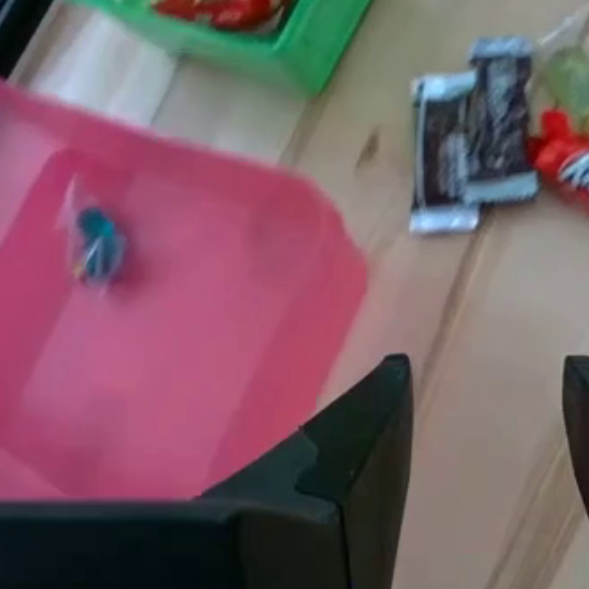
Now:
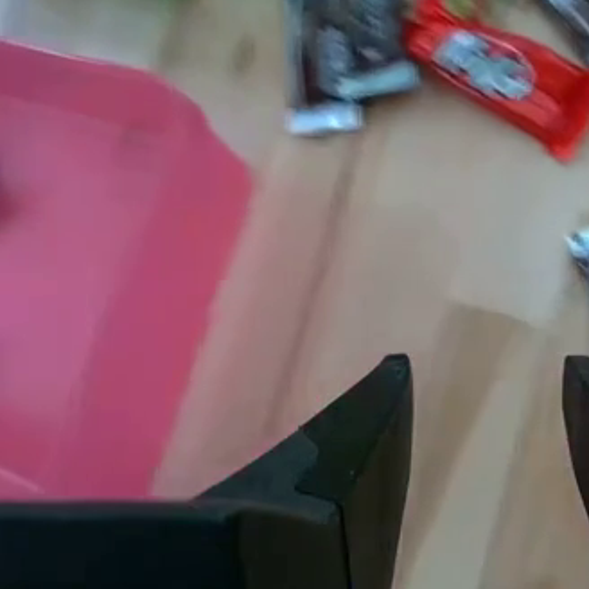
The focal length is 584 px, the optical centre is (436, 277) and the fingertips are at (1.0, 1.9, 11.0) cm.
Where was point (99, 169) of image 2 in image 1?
[228, 248]
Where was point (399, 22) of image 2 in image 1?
[523, 135]
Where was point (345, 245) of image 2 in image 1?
[457, 343]
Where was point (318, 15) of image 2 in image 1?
[445, 122]
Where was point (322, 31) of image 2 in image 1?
[447, 137]
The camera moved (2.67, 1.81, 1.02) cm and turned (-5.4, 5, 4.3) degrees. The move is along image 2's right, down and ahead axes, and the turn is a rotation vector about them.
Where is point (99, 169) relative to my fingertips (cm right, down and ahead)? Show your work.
In image 1: (228, 248)
Lens distortion: small
Without the rotation = (228, 248) rotated by (5.4, -5, -4.3) degrees = (163, 209)
Parallax in x = 163 − 99 = 64 px
Pixels from centre = 163 − 436 = -273 px
Depth = (focal length × move right − pixels from centre × move ahead) ÷ parallax = (584 × 2.67 − (-273) × 1.02) ÷ 64 = (1559.28 − (-278.46)) ÷ 64 = 1837.74 ÷ 64 = 28.7 cm
Right of the camera ≈ -16.7 cm
Down from the camera ≈ -5.4 cm
Offset = (right, down, depth) − fingertips = (-16.7, -5.4, 28.7) − (1.0, 1.9, 11.0) = (-17.7, -7.3, 17.7) cm
If I closed now, would that point be between the fingertips? no
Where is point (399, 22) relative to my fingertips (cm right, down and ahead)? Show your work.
In image 1: (523, 135)
Lens distortion: small
Without the rotation = (523, 135) rotated by (5.4, -5, -4.3) degrees = (460, 72)
Parallax in x = 460 − 399 = 61 px
Pixels from centre = 460 − 436 = 24 px
Depth = (focal length × move right − pixels from centre × move ahead) ÷ parallax = (584 × 2.67 − 24 × 1.02) ÷ 61 = (1559.28 − 24.48) ÷ 61 = 1534.8 ÷ 61 = 25.2 cm
Right of the camera = (x − centre x) × depth ÷ focal length = (399 − 436) × 25.2 ÷ 584 = -1.6 cm
Down from the camera = (y − centre y) × depth ÷ focal length = (22 − 277) × 25.2 ÷ 584 = -11.0 cm
Offset = (right, down, depth) − fingertips = (-1.6, -11.0, 25.2) − (1.0, 1.9, 11.0) = (-2.6, -12.9, 14.2) cm
If I closed now, would that point be between the fingertips? no
